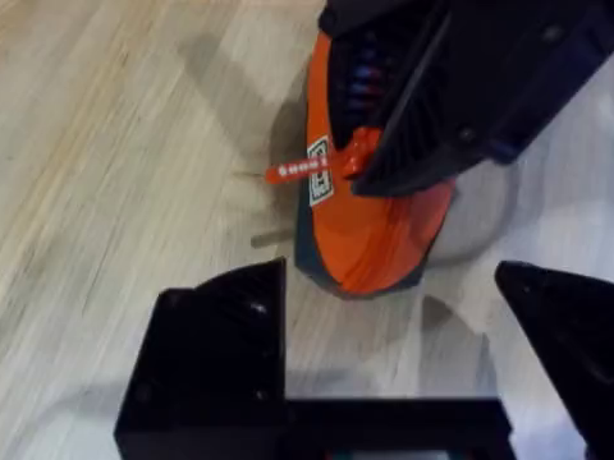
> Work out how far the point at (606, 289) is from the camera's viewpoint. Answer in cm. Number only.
17.8
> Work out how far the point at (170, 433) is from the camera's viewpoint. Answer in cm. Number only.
11.2
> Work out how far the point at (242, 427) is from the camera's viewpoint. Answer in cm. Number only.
10.6
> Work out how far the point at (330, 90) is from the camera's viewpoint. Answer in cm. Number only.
20.1
